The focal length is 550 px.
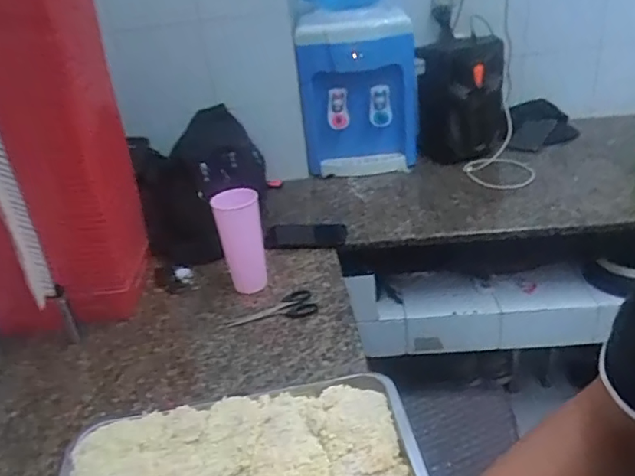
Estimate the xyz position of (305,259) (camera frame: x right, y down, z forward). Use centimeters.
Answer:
(-2.3, 4.1, 103.8)

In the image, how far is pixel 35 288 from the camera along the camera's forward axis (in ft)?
2.78

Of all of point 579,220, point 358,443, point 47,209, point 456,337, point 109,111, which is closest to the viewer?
point 358,443

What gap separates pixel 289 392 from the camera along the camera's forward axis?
67.4cm

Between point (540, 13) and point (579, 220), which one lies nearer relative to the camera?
point (579, 220)

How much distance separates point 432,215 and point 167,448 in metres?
0.73

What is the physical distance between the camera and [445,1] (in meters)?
1.27

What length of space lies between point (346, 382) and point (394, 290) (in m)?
0.54

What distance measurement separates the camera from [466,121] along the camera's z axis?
4.224 ft

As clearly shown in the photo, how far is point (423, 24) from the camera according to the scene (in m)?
1.27

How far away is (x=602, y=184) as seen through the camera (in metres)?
1.14

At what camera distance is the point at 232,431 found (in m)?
0.62

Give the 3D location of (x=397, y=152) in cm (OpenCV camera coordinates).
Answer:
(19.3, -20.7, 132.9)

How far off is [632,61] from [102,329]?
4.541ft

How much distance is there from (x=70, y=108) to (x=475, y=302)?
0.86m

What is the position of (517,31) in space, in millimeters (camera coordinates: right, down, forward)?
(470, -485, 1288)

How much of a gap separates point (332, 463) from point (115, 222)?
666mm

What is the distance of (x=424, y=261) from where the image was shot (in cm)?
111.0

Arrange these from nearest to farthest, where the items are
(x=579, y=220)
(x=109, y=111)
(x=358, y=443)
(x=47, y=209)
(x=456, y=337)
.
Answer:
(x=358, y=443), (x=109, y=111), (x=47, y=209), (x=579, y=220), (x=456, y=337)

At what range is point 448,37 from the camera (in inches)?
53.45

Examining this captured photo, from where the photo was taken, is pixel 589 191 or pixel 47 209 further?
pixel 589 191

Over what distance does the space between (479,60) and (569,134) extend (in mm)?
342

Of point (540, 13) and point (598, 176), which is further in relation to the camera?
point (540, 13)
